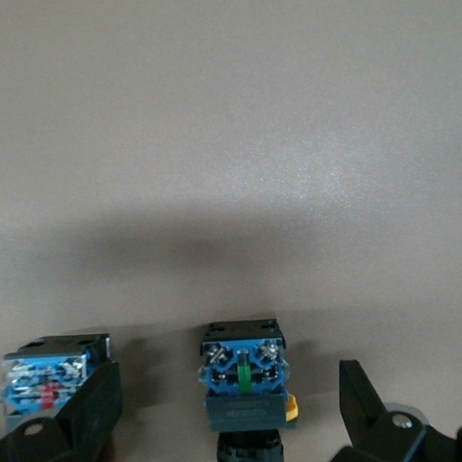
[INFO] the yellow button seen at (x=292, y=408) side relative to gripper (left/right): Right.
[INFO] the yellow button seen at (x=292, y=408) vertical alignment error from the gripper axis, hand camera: 0.016 m down.
